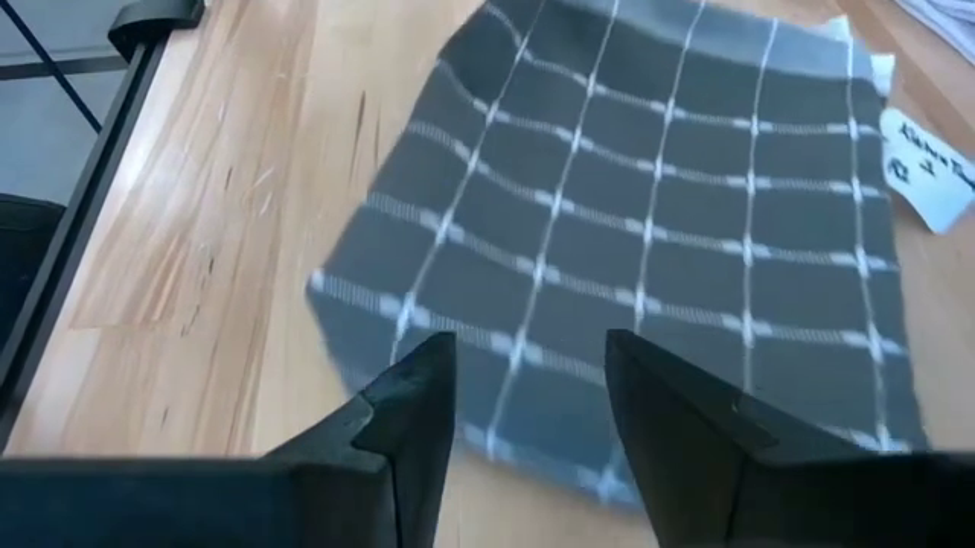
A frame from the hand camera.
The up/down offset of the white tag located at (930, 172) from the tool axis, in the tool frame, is 2.3 cm up.
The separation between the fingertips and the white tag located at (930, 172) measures 22.3 cm.
